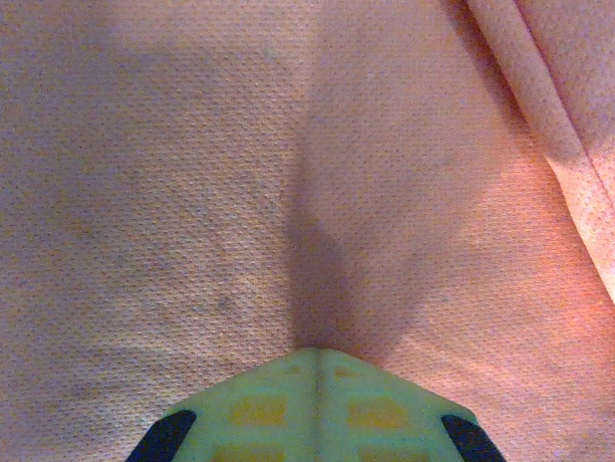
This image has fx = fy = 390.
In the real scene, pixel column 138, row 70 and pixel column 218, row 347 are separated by 64 mm, point to point.
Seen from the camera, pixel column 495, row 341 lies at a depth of 97 mm.
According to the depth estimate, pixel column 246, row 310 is 91 mm from the camera.
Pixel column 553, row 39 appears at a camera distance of 88 mm.
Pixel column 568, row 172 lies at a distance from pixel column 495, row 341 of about 45 mm.
